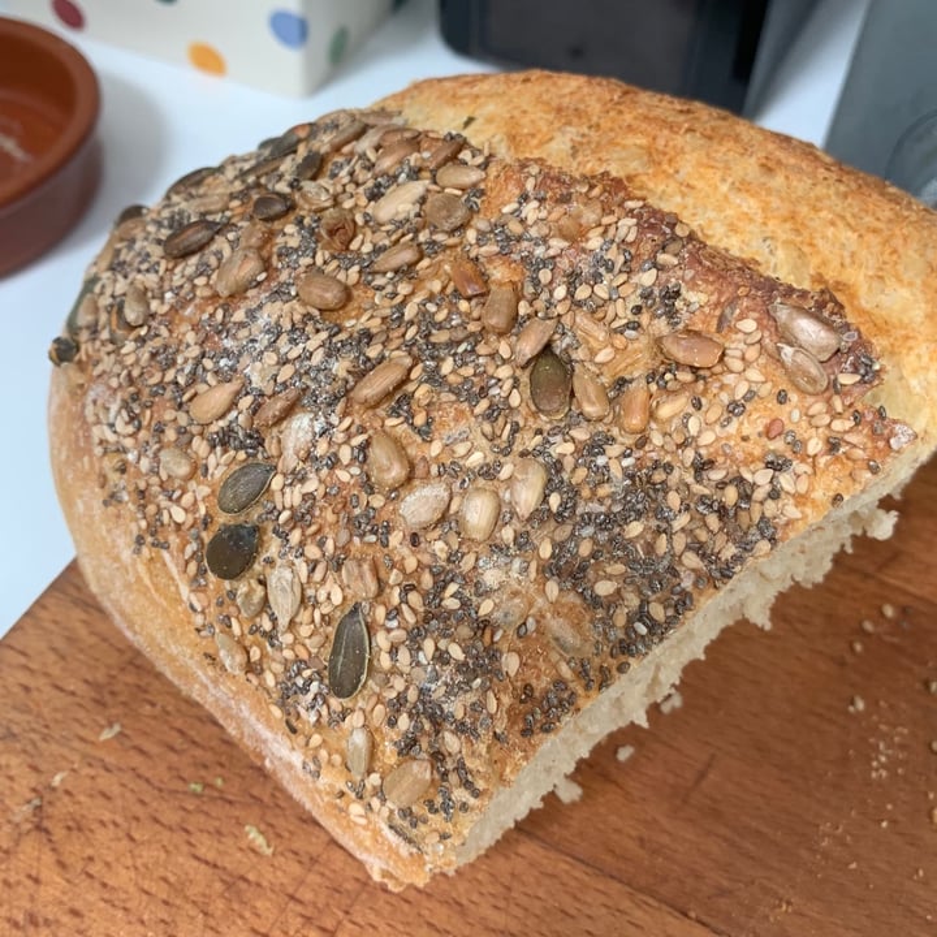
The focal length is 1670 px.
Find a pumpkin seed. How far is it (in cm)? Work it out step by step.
Location: (349, 655)
Edge pixels: (342, 699), (357, 603)
Size in the image = √((357 - 342)² + (699 - 603)²) = 97 px
Actual size ≈ 1.4 cm
Distance = focal length × actual size / size in the image = 1670 × 1.4 / 97 = 24.1 cm
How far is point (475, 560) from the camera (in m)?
0.237
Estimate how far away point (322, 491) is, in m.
0.243
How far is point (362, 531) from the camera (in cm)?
24.0
